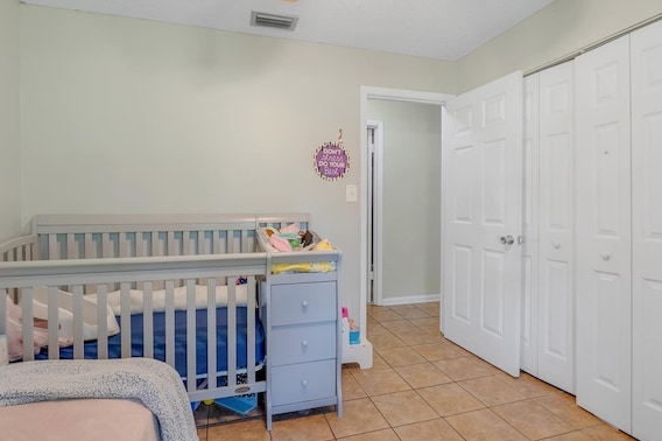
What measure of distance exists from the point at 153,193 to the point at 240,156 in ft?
2.05

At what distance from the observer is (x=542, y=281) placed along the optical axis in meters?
2.20

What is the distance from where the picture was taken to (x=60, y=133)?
222 cm

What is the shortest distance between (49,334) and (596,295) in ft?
8.50

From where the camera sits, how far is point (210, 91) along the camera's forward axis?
8.01ft

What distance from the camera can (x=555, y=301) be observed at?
2122mm

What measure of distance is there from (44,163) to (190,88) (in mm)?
1006

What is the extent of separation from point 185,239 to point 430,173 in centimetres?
262

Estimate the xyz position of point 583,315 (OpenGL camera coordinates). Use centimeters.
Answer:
(137, -51, -190)

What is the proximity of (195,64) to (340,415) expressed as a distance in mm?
2368

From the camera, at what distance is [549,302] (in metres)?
2.16

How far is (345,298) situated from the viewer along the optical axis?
275cm

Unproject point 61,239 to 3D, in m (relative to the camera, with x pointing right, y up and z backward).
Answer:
(-1.69, -0.12, -2.25)

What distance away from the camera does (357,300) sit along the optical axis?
2763mm

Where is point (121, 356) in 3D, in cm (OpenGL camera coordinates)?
(-93, -60, -160)

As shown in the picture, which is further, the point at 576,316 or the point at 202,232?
the point at 202,232

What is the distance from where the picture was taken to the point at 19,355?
1541 mm

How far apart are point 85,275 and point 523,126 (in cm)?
257

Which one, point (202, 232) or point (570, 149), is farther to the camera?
point (202, 232)

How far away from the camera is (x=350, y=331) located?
2452mm

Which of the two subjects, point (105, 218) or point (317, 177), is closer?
point (105, 218)
